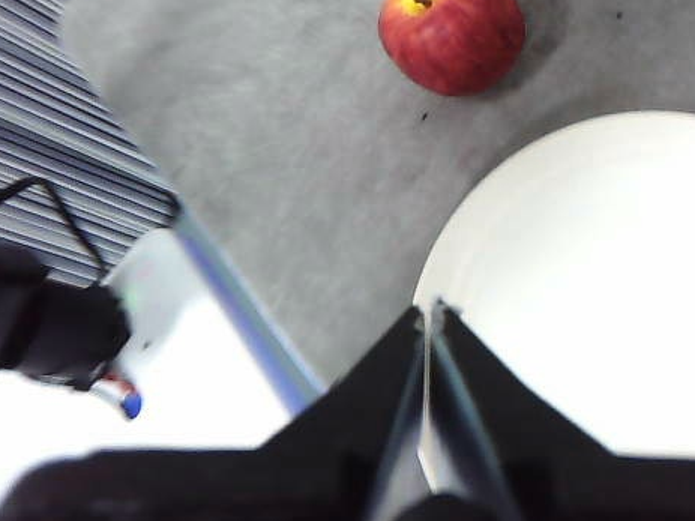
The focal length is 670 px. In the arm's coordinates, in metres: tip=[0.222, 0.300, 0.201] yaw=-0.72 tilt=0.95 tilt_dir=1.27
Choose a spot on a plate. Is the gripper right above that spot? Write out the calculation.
Plate: pixel (673, 278)
Where the gripper would land: (655, 434)
Error right in the image ≈ 0.017 m
Error up in the image ≈ 0.064 m
Image right, in the arm's axes = (cos(yaw), sin(yaw)) = (cos(-0.72), sin(-0.72)) = (0.752, -0.659)
Image up, in the arm's axes = (-sin(yaw), cos(yaw)) = (0.659, 0.752)
Move = error right × image right + error up × image up = 0.017 × (0.752, -0.659) + 0.064 × (0.659, 0.752) = (0.055, 0.037) m
Target = tip + move = (0.222, 0.300) + (0.055, 0.037) = (0.277, 0.337) m
Distance to move = √(0.055² + 0.037²) = 0.066 m
Lined up (within 0.02 m)? 0.066 ≥ 0.02, so no
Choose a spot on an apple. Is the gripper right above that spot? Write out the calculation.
Apple: pixel (449, 20)
Where the gripper would land: (655, 434)
Error right in the image ≈ -0.057 m
Error up in the image ≈ 0.187 m
Image right, in the arm's axes = (cos(yaw), sin(yaw)) = (cos(-0.72), sin(-0.72)) = (0.752, -0.659)
Image up, in the arm's axes = (-sin(yaw), cos(yaw)) = (0.659, 0.752)
Move = error right × image right + error up × image up = -0.057 × (0.752, -0.659) + 0.187 × (0.659, 0.752) = (0.080, 0.178) m
Target = tip + move = (0.222, 0.300) + (0.080, 0.178) = (0.302, 0.478) m
Distance to move = √(0.080² + 0.178²) = 0.195 m
Lined up (within 0.02 m)? 0.195 ≥ 0.02, so no
